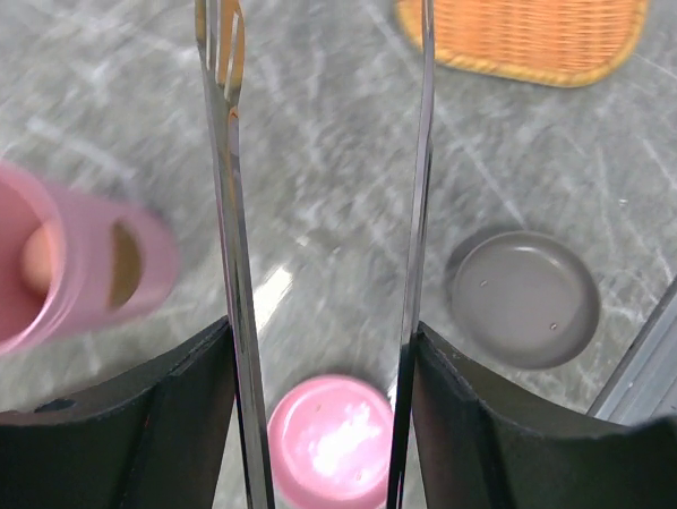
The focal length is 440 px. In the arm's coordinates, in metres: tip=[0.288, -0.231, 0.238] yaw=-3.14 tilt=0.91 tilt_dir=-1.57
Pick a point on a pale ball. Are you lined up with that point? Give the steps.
Pale ball: pixel (36, 259)
Where the gripper would land if lowered vertically: (337, 304)
Offset right in the picture ≈ -0.221 m
Offset up in the picture ≈ 0.032 m
Picture right, in the arm's axes = (cos(yaw), sin(yaw)) = (cos(-3.14), sin(-3.14)) = (-1.000, -0.002)
Picture up, in the arm's axes = (-sin(yaw), cos(yaw)) = (0.002, -1.000)
Move = offset right × picture right + offset up × picture up = -0.221 × (-1.000, -0.002) + 0.032 × (0.002, -1.000) = (0.221, -0.032) m
New position = tip + move = (0.288, -0.231) + (0.221, -0.032) = (0.509, -0.263) m
Length of the move = √(0.221² + (-0.032)²) = 0.223 m
Lined up (within 0.02 m)? 0.223 ≥ 0.02, so no
